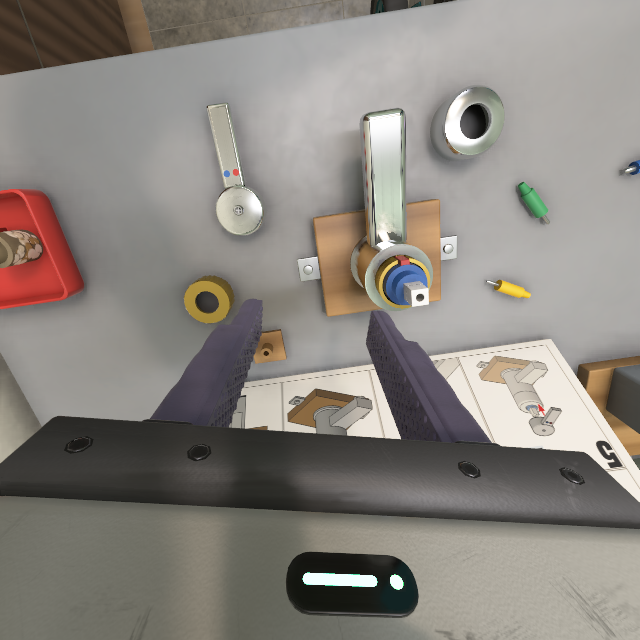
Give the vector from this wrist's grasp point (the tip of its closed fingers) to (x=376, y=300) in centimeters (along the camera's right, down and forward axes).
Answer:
(4.8, -1.7, 5.2)

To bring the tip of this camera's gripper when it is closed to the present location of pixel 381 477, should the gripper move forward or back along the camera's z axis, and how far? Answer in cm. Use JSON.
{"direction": "back", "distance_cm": 14.1}

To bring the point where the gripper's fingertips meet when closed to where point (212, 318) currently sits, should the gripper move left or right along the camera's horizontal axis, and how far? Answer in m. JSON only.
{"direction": "left", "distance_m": 0.107}

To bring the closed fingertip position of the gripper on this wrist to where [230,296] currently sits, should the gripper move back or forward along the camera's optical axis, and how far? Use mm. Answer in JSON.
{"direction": "forward", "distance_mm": 123}

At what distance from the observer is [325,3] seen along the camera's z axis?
92.5cm

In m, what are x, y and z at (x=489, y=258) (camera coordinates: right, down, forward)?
(0.178, -0.064, 0.341)

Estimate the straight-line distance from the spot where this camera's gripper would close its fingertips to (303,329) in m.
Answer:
0.156

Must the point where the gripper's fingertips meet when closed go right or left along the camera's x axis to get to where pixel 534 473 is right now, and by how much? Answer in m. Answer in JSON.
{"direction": "right", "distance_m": 0.051}

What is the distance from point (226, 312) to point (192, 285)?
0.041 metres

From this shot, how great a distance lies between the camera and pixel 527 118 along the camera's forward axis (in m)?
0.296

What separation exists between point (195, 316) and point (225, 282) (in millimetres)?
46

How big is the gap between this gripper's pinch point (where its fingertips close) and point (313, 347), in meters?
0.166

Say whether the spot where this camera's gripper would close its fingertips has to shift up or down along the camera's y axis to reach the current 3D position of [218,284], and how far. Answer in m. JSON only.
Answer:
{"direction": "up", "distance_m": 0.037}

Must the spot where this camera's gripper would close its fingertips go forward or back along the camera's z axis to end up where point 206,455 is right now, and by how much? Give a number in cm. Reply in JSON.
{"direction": "back", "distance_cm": 14.1}

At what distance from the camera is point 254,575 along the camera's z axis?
0.047 metres

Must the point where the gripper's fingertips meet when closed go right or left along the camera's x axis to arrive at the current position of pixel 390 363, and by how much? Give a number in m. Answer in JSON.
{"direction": "right", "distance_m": 0.036}

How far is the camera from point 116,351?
14.36 inches

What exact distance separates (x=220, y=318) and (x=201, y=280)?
0.138ft

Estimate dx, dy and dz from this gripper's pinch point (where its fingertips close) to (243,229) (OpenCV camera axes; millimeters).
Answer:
(-68, -85, 93)

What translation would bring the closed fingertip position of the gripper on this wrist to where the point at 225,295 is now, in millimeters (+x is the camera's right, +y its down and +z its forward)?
(-91, -26, 116)
